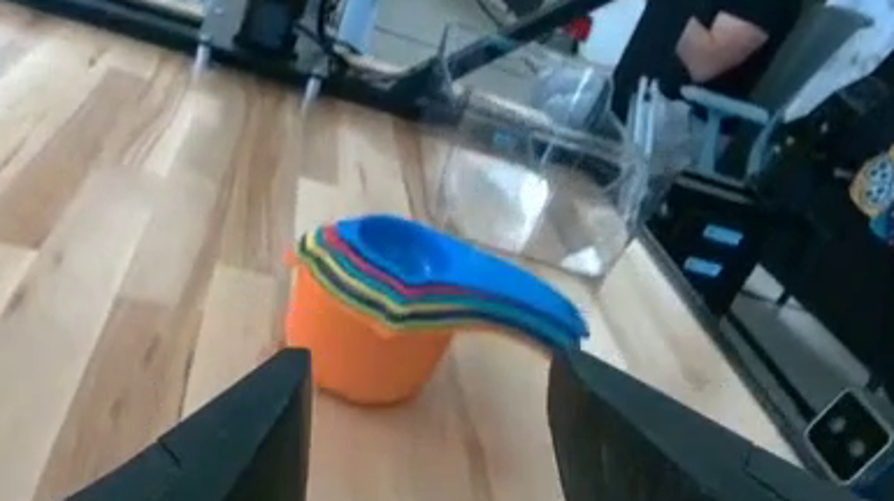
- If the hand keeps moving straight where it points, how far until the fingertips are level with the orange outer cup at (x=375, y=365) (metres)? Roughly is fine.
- 0.22 metres.
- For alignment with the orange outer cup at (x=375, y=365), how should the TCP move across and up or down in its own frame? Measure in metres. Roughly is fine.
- Left: 0.01 metres, then down: 0.11 metres.
